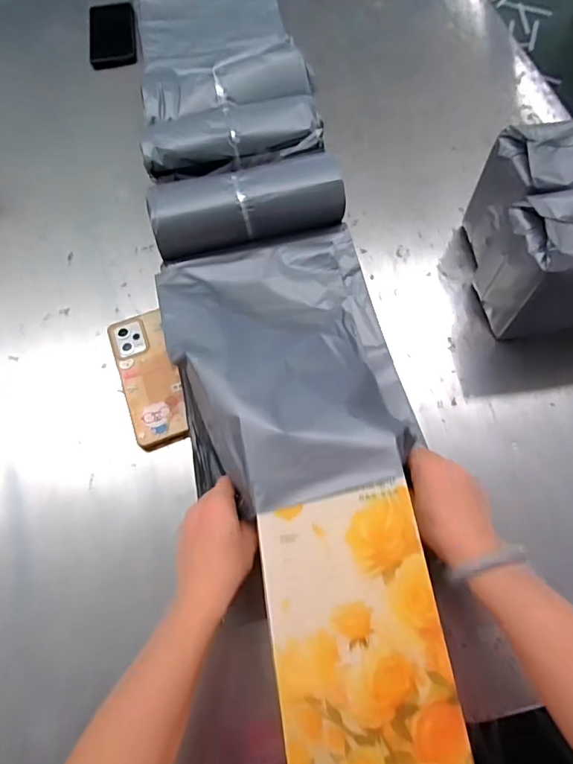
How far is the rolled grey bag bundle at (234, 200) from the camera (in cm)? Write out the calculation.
Edges: (151, 226), (344, 186)
Actual size ≈ 25.3 cm
Size in pixels = √((344 - 151)² + (226 - 186)²) = 197 px
Focal length ≈ 480 px
Depth = focal length · actual size / size in pixels = 480 · 25.3 / 197 = 61.6 cm
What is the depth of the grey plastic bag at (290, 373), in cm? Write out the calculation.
Edges: (256, 247), (316, 500)
Actual size ≈ 27.0 cm
Size in pixels = √((316 - 256)² + (500 - 247)²) = 260 px
Depth = focal length · actual size / size in pixels = 480 · 27.0 / 260 = 49.8 cm
